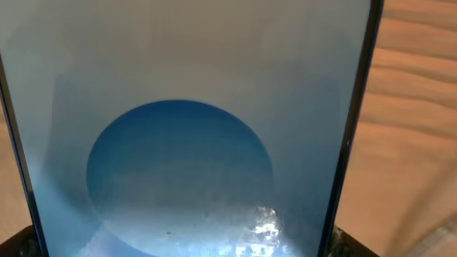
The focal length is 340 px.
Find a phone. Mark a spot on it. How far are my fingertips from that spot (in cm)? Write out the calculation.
Where the fingertips would meet: pixel (183, 247), depth ≈ 9.5 cm
Phone: pixel (180, 58), depth ≈ 6.6 cm
Forward = object depth − fingertip depth = 6.6 − 9.5 = -2.9 cm
Right of the fingertips ≈ 0.0 cm
Down from the fingertips ≈ -4.7 cm
Distance = √(forward² + right² + down²) = √((-2.9)² + 0.0² + (-4.7)²) = 5.5 cm
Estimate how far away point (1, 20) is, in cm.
6.3
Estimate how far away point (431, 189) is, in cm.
17.5
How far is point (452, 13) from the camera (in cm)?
14.6
